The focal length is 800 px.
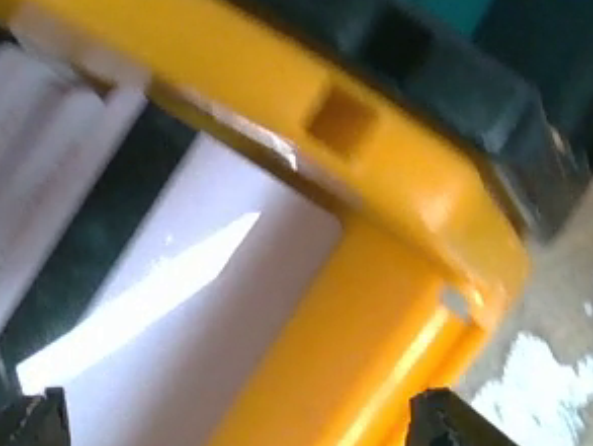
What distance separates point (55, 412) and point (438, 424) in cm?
4.5

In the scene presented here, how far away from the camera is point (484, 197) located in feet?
0.321

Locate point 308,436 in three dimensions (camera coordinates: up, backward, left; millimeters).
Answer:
(-36, -141, -2)

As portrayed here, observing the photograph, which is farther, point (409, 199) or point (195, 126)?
point (195, 126)

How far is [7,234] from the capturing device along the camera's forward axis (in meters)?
0.145

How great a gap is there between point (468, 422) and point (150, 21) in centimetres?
5.3

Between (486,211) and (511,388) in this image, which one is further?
(511,388)

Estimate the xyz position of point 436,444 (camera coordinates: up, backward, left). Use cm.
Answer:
(-2.4, -9.0, -1.5)

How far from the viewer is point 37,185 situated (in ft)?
0.473

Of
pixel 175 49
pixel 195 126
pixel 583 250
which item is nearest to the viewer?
pixel 175 49

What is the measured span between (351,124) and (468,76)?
1.4cm

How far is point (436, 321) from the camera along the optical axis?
0.447 feet

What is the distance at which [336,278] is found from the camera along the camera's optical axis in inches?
6.06

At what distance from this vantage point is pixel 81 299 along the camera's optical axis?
0.151 meters

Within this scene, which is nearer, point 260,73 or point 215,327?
point 260,73

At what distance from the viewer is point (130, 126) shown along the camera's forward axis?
5.75 inches

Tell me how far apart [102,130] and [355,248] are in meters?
0.053

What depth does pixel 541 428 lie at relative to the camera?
19.0cm

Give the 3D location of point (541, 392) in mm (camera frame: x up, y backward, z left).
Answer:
(-38, -188, -55)

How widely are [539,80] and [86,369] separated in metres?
0.098

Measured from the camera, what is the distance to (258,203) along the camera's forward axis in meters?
0.154

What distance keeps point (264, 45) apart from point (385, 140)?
0.017 metres

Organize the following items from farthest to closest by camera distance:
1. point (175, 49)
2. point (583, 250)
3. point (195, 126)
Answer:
point (583, 250) > point (195, 126) > point (175, 49)
